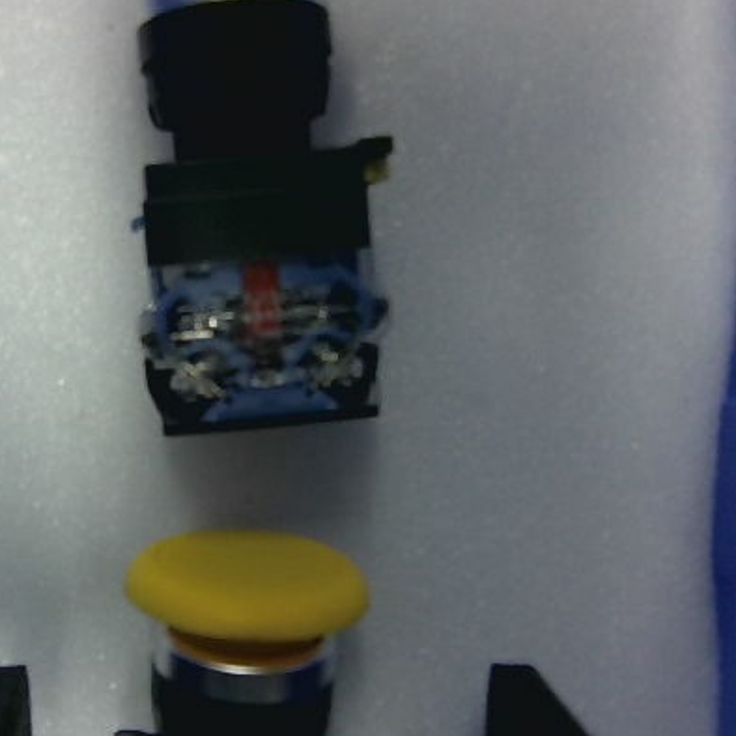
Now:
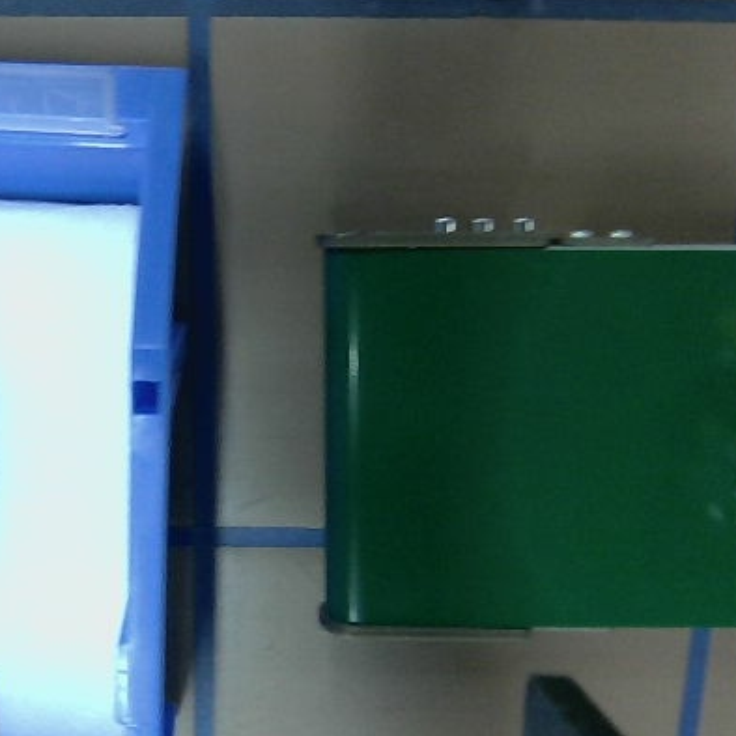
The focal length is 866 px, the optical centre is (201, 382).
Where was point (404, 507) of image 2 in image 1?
out of view
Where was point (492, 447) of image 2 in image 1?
out of view
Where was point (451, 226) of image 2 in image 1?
out of view
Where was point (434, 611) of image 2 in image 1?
out of view
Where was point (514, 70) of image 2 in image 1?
out of view
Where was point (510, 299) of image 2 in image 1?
out of view
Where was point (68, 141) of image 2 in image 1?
out of view
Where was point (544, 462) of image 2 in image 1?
out of view
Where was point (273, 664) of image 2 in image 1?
out of view
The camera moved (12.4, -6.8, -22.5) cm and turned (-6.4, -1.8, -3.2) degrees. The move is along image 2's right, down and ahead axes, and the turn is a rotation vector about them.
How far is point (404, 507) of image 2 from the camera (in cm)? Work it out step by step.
Match in image 1: out of view, so can't triangulate
Depth ≈ 33.7 cm
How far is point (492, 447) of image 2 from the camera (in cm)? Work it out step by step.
Match in image 1: out of view, so can't triangulate
Depth ≈ 33.2 cm
